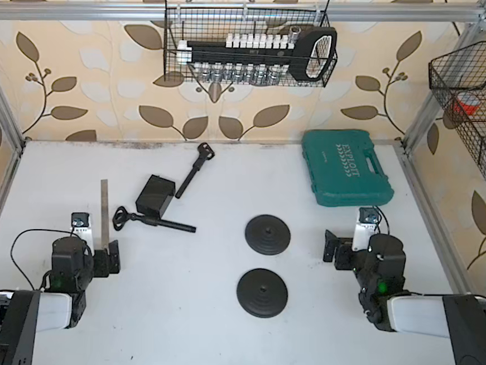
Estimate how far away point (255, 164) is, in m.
1.201
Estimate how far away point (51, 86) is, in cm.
111.4
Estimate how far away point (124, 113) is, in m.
1.180
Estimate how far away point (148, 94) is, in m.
1.133
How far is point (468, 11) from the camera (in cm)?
92.5
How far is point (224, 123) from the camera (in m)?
1.213
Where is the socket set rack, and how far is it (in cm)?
(309, 55), 85.6 cm
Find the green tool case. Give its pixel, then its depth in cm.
(342, 167), 110.1 cm
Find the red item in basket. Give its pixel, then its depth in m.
(466, 103), 0.895 m
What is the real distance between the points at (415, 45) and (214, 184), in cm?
60.9
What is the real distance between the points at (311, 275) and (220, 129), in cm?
50.5
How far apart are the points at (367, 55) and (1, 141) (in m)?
1.031
